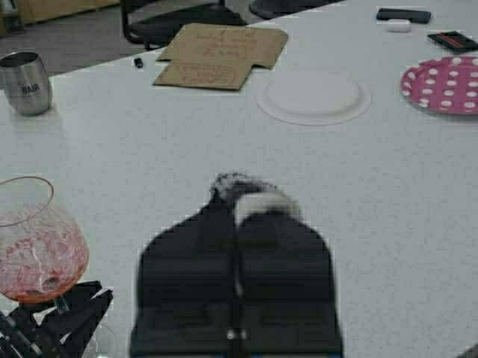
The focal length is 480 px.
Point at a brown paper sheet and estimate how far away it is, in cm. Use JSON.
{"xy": [211, 56], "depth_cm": 101.1}
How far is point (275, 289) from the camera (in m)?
0.095
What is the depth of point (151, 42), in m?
1.944
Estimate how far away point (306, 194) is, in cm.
66.7
